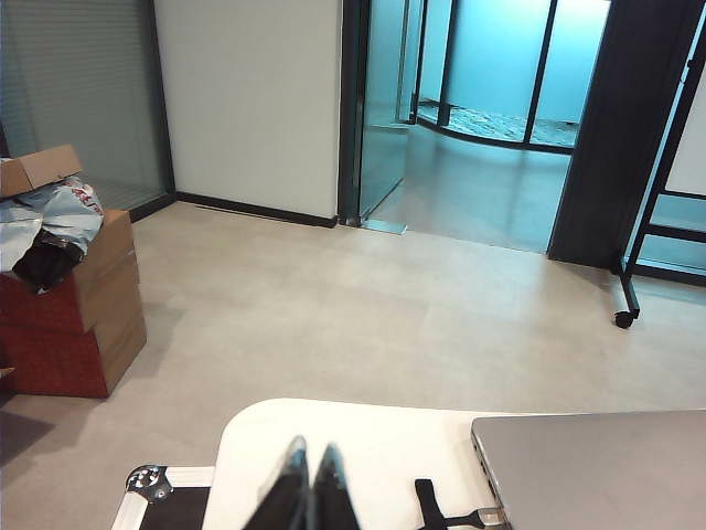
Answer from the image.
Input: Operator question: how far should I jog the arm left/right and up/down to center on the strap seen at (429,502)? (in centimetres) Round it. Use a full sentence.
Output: To center the strap seen at (429,502) on the tool axis, the gripper moves 6 cm right and 24 cm down.
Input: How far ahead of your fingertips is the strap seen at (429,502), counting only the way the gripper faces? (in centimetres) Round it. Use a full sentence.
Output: In the gripper's forward direction, the gap from the tips to the strap seen at (429,502) measures 17 cm.
